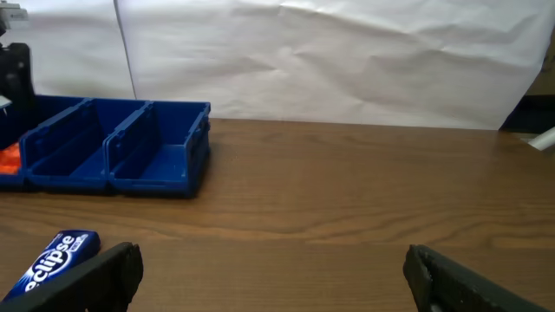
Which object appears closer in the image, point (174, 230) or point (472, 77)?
point (174, 230)

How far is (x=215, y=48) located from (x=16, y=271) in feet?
1.341

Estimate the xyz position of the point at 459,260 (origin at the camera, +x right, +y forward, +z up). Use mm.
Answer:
(188, 290, -105)

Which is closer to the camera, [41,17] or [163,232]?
[163,232]

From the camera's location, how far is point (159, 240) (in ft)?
0.980

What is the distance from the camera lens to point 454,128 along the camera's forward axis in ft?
1.833

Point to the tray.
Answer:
(160, 142)

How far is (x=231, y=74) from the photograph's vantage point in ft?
1.719

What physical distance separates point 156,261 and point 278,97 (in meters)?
0.364

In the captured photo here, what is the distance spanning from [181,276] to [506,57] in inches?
24.05

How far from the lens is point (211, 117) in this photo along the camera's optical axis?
1.824ft

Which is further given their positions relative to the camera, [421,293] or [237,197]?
[237,197]

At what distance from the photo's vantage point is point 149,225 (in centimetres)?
31.6

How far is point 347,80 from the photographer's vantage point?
0.520m

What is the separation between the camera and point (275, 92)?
0.537 meters

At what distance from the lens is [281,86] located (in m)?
0.531

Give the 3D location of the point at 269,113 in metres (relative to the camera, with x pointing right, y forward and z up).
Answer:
(-0.017, 0.557, 0.088)

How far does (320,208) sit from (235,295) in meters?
0.147
